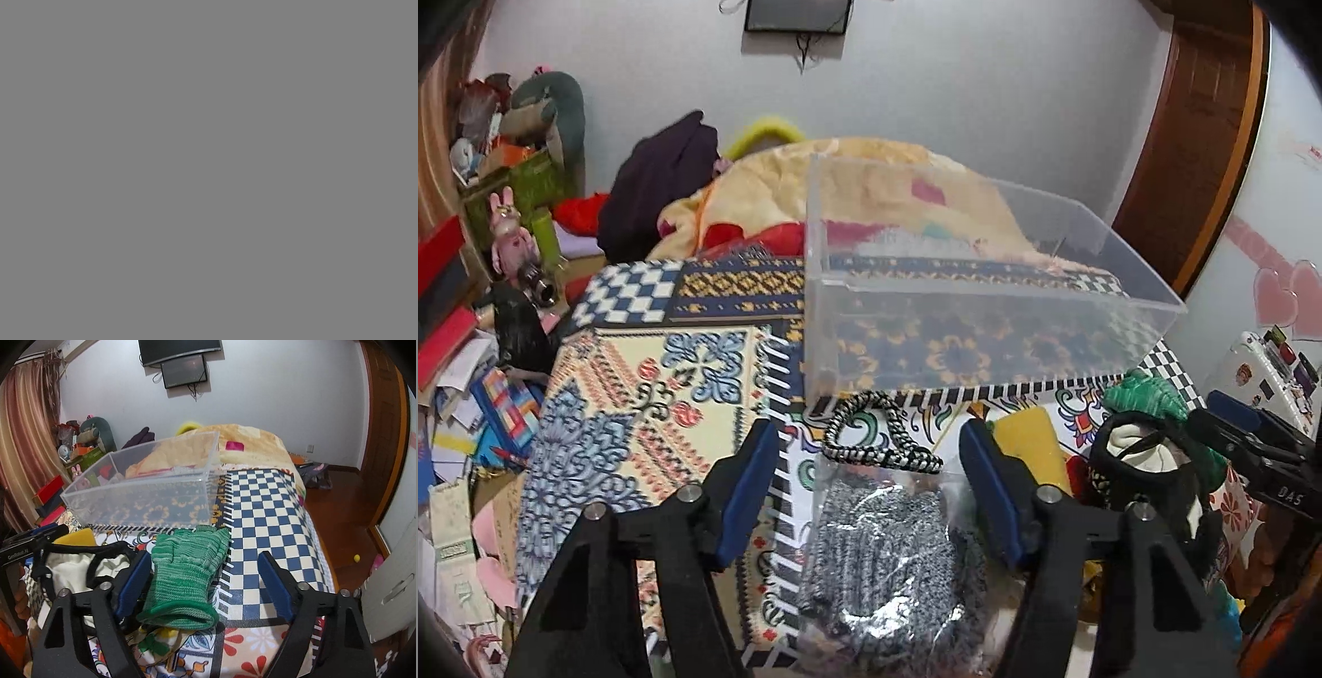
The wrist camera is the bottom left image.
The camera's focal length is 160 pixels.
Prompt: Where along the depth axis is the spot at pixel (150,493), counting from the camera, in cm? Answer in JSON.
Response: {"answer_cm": 16.1}

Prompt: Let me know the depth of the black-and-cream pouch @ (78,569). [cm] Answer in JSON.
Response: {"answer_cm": 12.3}

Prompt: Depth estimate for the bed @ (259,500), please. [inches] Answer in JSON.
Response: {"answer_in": 8.4}

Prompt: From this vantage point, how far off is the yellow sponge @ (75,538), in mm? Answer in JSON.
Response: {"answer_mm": 152}

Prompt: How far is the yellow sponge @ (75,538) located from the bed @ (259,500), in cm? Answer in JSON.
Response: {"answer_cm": 25.1}

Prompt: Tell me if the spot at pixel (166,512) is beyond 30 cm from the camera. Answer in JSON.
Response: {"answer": false}

